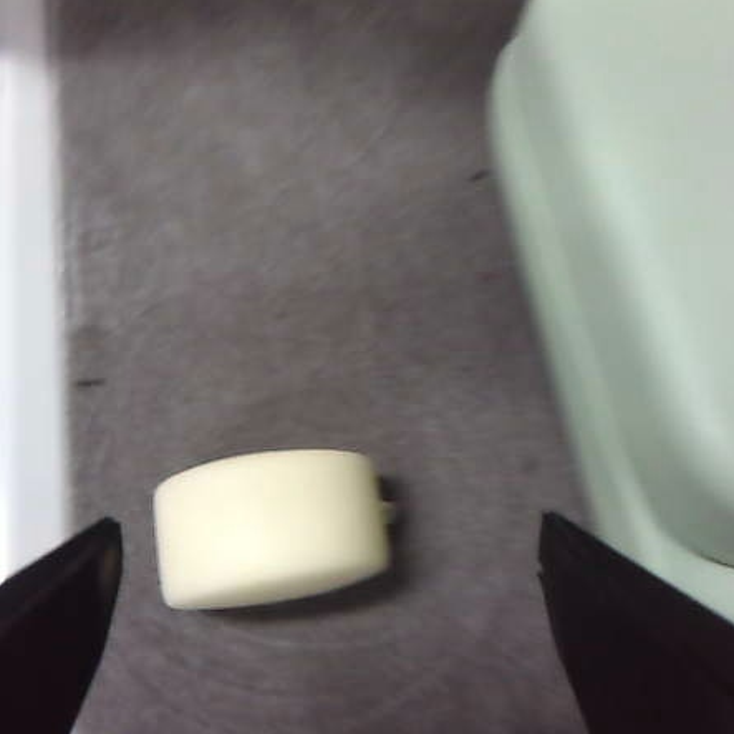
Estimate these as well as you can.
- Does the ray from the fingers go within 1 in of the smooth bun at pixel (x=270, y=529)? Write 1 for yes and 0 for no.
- 0
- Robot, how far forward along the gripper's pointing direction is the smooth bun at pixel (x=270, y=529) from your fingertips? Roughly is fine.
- 2 in
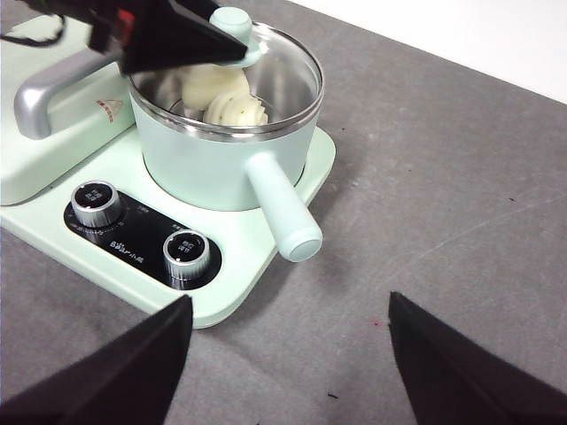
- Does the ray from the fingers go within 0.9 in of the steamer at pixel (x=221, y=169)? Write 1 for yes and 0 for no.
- 0
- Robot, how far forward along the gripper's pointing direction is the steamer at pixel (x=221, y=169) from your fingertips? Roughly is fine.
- 7 in
